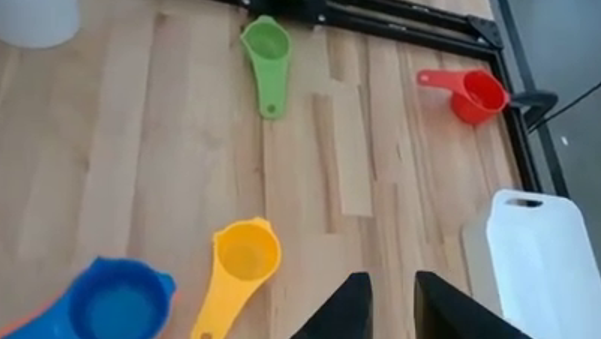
> How far to go forward till I'm level with the yellow cup at pixel (246, 249)? Reply in plain English.
That'd be 35.5 cm.
> If you want to line up with the yellow cup at pixel (246, 249), is it a left or a right move? Reply in plain English.
left
